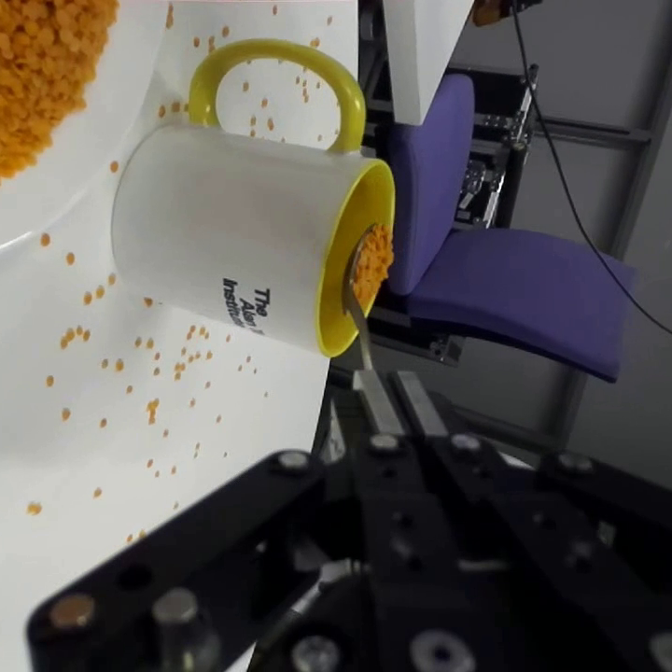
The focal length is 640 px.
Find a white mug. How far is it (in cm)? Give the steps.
Pixel: (244, 211)
Opposite edges: (218, 319), (307, 48)
Size in pixels = √((307 - 218)² + (319 - 48)²) = 285 px
Physical size ≈ 10.9 cm
Distance from the camera = focal length × physical size / size in pixels = 640 × 10.9 / 285 = 24.5 cm
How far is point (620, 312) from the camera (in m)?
1.456
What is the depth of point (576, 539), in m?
0.092
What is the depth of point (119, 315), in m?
0.285
